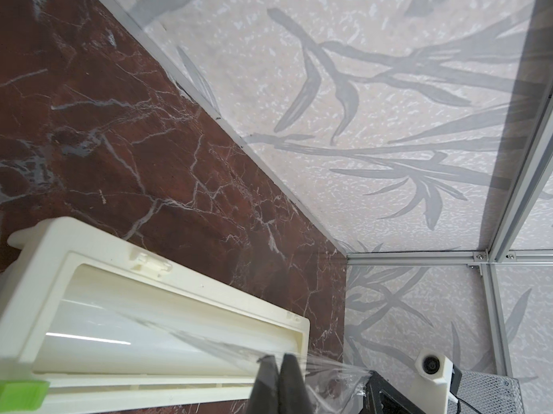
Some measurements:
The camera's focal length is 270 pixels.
estimated depth of the point at [512, 211] - 0.465 m.
depth at the point at [128, 187] - 0.260 m.
lens-to-point at [102, 221] distance - 0.236 m.
the point at [477, 270] range from camera - 0.733 m.
camera proximity the point at [53, 79] vs the point at [482, 293] - The point at [53, 79].
